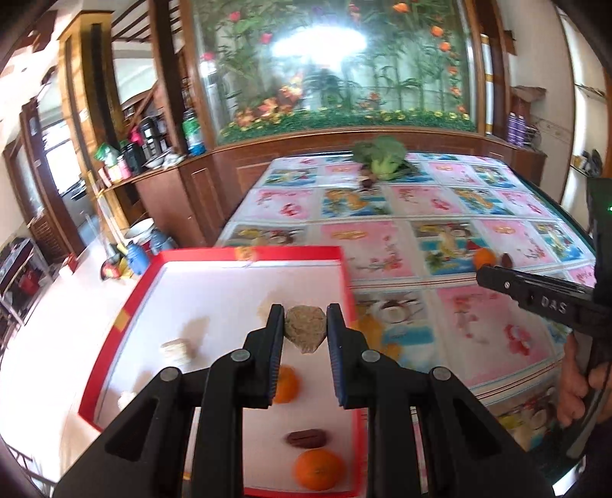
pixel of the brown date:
306,438
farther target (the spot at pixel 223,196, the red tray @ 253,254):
spot at pixel 223,196
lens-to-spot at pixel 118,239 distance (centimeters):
159
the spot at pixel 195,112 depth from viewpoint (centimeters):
117
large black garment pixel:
Not in this picture
